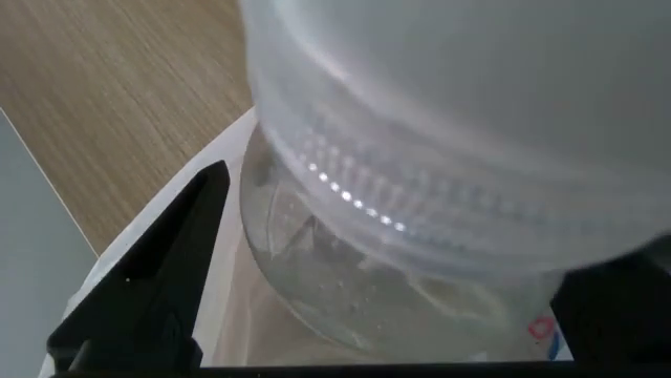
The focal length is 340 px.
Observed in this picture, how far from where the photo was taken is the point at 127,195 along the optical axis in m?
0.182

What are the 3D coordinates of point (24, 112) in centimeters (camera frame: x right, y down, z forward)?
(-18.7, -4.3, 20.3)

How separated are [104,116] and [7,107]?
0.061m

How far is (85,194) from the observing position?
182 mm

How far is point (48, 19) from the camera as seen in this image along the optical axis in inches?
9.11

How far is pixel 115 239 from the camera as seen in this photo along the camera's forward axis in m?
0.162

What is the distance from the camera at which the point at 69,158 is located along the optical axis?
0.191 m

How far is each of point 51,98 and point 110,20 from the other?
0.067 m

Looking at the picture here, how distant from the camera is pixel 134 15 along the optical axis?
233 millimetres

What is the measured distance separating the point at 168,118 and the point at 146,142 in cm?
1.9

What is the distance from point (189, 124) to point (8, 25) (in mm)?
159

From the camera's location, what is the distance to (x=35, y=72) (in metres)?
0.214

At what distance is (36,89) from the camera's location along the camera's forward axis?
209mm

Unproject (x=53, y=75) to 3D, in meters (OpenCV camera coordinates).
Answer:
(-0.178, -0.070, 0.213)
